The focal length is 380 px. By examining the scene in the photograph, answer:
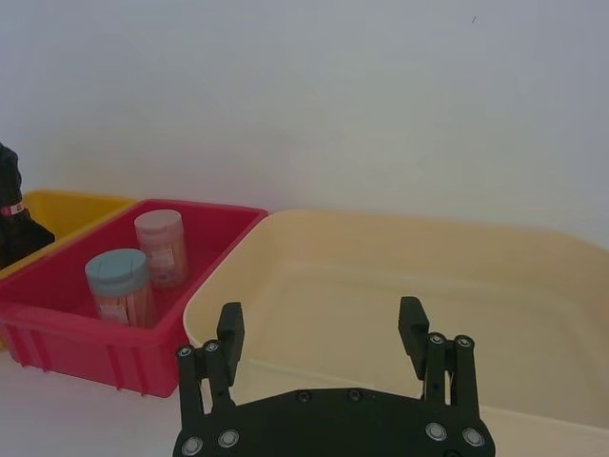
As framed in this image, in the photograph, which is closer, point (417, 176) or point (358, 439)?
point (358, 439)

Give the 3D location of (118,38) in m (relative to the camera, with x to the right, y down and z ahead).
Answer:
(-0.212, -0.220, 0.430)

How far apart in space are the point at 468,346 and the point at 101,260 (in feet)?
0.961

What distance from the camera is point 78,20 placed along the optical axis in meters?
0.434

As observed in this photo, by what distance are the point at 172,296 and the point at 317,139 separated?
0.785ft

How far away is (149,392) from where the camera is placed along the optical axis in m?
0.292

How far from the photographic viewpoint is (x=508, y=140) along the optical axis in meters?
0.369

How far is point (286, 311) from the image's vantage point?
39.8 centimetres

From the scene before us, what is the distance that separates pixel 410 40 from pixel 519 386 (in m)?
0.320

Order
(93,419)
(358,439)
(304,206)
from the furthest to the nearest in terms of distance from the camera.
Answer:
(304,206), (93,419), (358,439)

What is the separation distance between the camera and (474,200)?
0.402 metres

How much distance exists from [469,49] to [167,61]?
0.321 m

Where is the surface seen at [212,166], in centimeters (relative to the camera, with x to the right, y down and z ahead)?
(-11.3, -7.9, 47.3)

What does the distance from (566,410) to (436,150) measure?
9.99 inches

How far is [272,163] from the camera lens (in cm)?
44.9

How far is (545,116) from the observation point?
13.85 inches

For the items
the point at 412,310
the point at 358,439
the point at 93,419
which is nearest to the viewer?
the point at 358,439

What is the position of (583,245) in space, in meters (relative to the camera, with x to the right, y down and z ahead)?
(0.270, 0.016, 0.356)

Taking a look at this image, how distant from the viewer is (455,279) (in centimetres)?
41.1

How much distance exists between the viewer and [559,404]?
287 mm

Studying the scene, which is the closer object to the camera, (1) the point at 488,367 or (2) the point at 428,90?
(1) the point at 488,367

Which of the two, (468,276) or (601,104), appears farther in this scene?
(468,276)

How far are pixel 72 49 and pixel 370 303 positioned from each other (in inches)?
18.25
